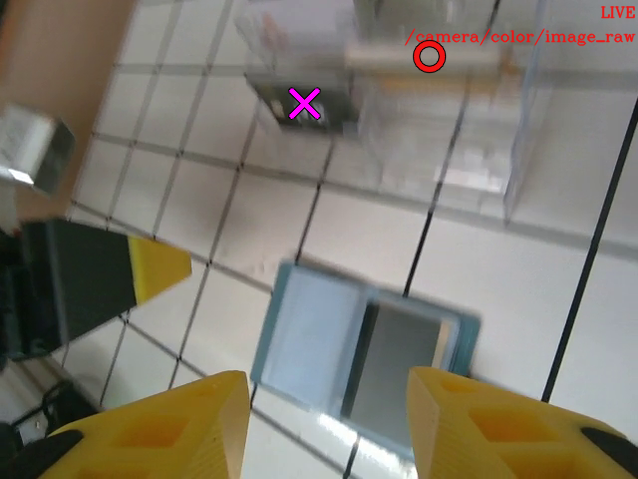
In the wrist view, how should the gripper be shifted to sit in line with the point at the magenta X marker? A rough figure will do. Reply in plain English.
Correction is 1 centimeter to the left and 4 centimeters up.
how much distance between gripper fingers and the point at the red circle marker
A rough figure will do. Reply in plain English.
That's about 17 centimeters.
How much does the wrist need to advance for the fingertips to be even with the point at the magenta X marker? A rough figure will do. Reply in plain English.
Close to 23 centimeters.
